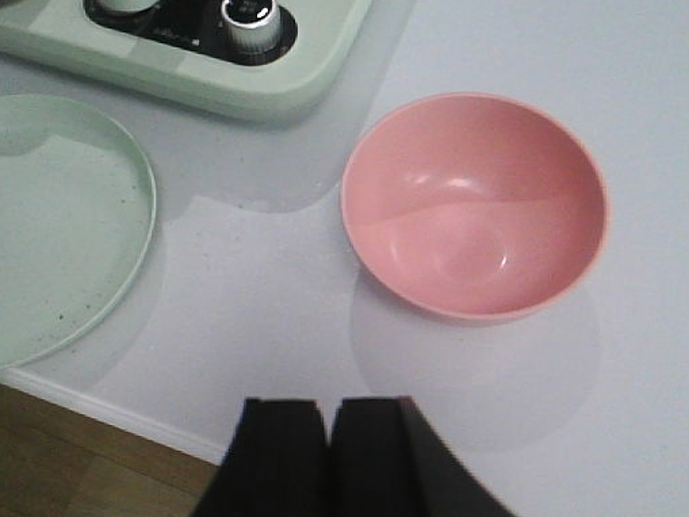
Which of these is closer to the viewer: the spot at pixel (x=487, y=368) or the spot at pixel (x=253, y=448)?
spot at pixel (x=253, y=448)
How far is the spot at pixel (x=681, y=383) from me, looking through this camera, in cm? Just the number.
36.3
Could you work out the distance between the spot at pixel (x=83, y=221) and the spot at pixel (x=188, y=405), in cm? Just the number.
13.4
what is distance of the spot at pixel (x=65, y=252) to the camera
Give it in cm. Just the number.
39.2
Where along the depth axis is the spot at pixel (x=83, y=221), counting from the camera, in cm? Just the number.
40.1
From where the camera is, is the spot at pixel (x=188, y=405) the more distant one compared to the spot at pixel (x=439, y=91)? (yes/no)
no
